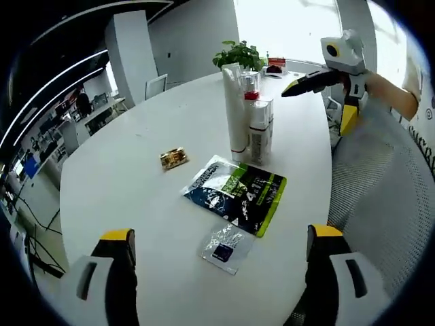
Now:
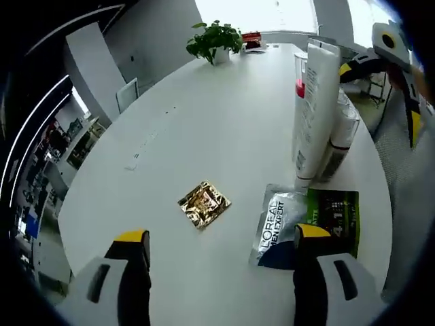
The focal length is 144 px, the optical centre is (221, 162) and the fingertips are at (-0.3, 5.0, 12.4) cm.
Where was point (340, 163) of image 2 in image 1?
[262, 145]
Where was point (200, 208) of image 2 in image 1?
[171, 159]
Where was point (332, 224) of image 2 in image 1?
[248, 190]
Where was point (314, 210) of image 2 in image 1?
[237, 176]
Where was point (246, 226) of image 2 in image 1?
[190, 173]
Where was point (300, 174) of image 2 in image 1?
[231, 147]
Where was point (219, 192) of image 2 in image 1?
[185, 153]
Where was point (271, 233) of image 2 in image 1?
[201, 180]
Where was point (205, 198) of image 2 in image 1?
[176, 155]
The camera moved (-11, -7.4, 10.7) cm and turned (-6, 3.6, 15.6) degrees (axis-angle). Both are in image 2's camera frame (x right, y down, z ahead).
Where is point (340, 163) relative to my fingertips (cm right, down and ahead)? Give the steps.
Match in image 1: (262, 145)
Lens distortion: too large to triangulate
Depth by eye ~ 13.3 cm
Right of the camera ~ 14.8 cm
Down from the camera ~ 0.1 cm
From the fingertips = (right, down, depth) - fingertips = (14.8, 0.1, 13.3) - (-0.3, 5.0, 12.4) = (15.1, -4.9, 0.9) cm
Between the fingers? no
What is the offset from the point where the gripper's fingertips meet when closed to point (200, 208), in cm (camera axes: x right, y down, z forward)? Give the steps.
Match in image 1: (171, 159)
Lens distortion: small
Corrected for the turn = (171, 159) rotated by (6, -3.6, -15.6) degrees = (160, 159)
Shift in y = 159 - 208 = -49 px
Pixels from centre = 159 - 162 = -3 px
Depth = (focal length * move down - pixels from centre * move ahead) / shift = (144 * (-7.4) - (-3) * 10.7) / (-49) = (-1065.6 - (-32.1)) / (-49) = -1033.5 / (-49) = 21.1 cm
Right of the camera ~ -3.2 cm
Down from the camera ~ 7.0 cm
From the fingertips = (right, down, depth) - fingertips = (-3.2, 7.0, 21.1) - (-0.3, 5.0, 12.4) = (-2.9, 2.0, 8.7) cm
Between the fingers? no
